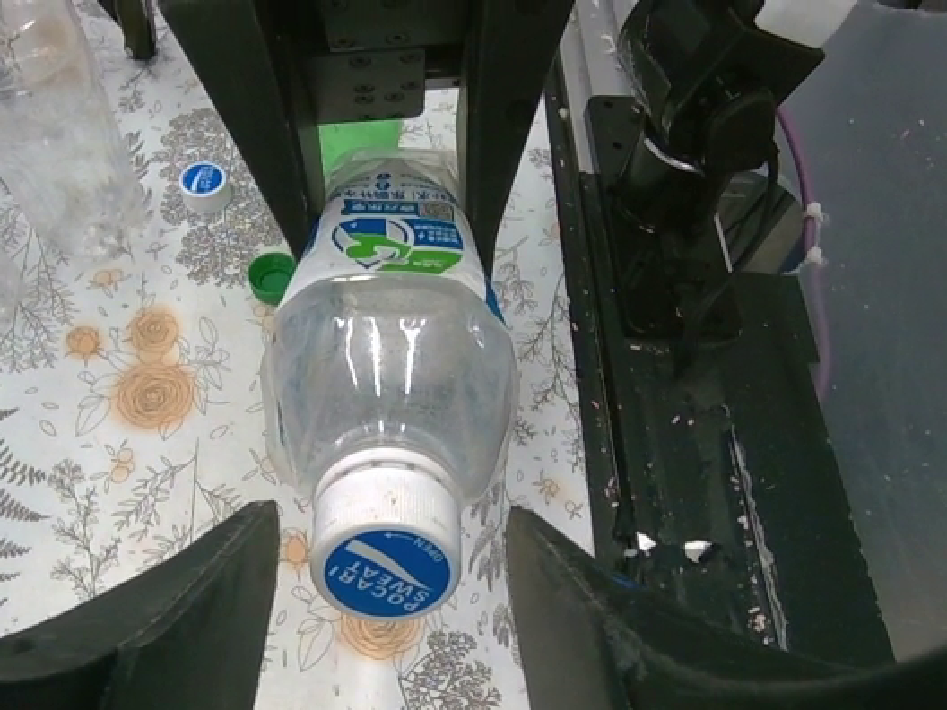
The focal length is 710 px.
Prompt: If the green cap located at (271, 273) were shoved to the left across the picture, would it head toward the middle or the edge?
Response: the edge

Prompt: If the white cap located at (386, 506) and the green cap located at (271, 273) were slid sideways until both sat on one line of sight from the camera, which would block the view of the other, the green cap located at (271, 273) or the white cap located at (386, 506)?
Response: the white cap

